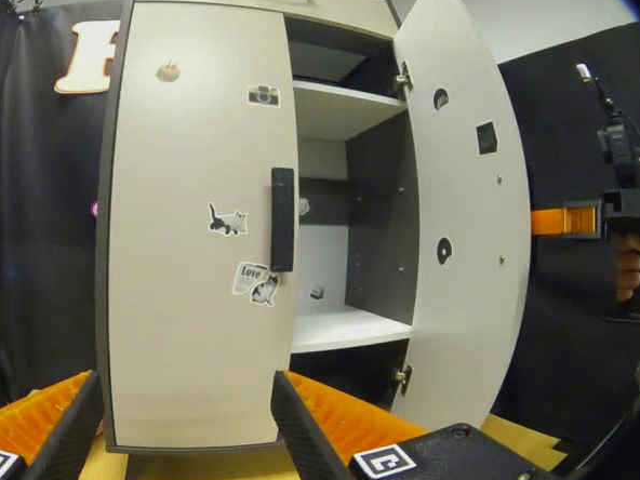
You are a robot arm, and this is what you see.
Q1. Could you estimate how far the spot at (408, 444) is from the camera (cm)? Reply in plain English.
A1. Estimated at 8.5 centimeters.

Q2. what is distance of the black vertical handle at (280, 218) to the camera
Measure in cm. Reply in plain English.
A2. I'd estimate 41.9 centimeters.

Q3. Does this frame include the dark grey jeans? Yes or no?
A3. No.

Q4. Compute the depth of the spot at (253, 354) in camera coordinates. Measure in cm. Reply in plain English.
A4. Looks like 44.8 centimeters.

